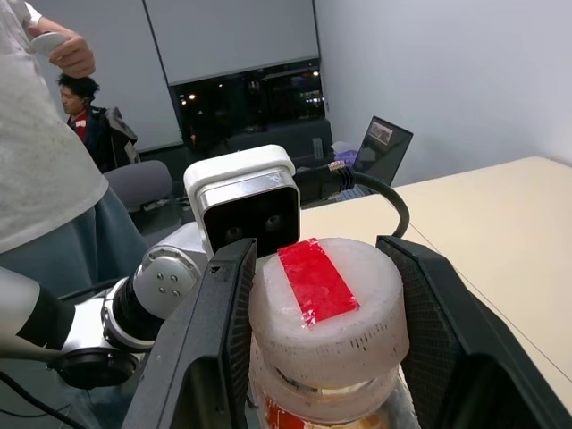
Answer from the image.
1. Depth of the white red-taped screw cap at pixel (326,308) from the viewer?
That's 0.075m.
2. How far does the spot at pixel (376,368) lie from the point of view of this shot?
It's roughly 0.076m from the lens.
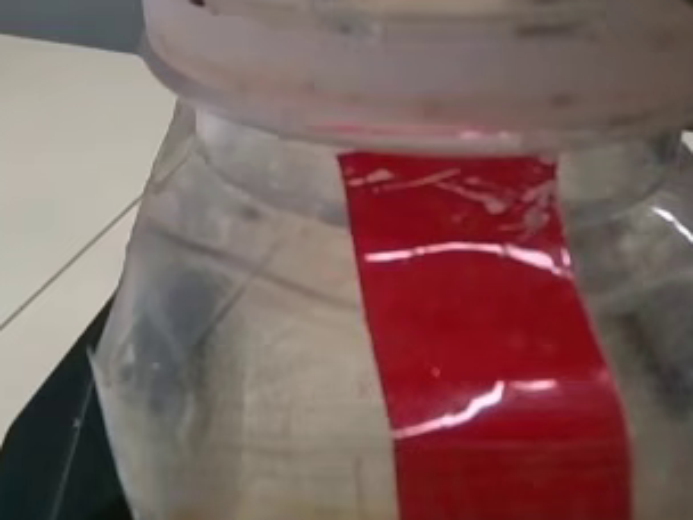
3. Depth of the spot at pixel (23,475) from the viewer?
That's 0.064m.
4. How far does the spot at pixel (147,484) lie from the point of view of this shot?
It's roughly 0.062m from the lens.
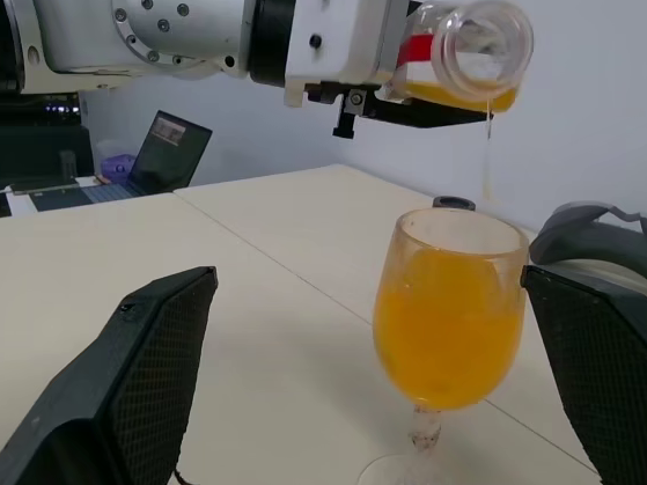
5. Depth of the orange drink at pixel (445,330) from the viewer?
That's 0.186m.
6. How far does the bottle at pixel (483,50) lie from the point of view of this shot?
It's roughly 0.182m from the lens.
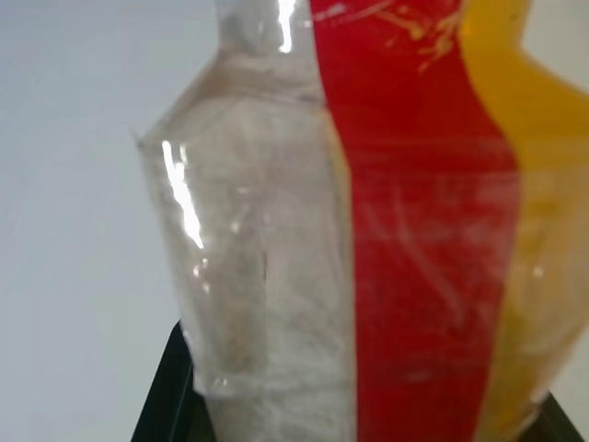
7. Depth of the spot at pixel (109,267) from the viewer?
That's 0.262m.
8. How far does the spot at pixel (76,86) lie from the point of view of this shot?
It's roughly 0.260m from the lens.
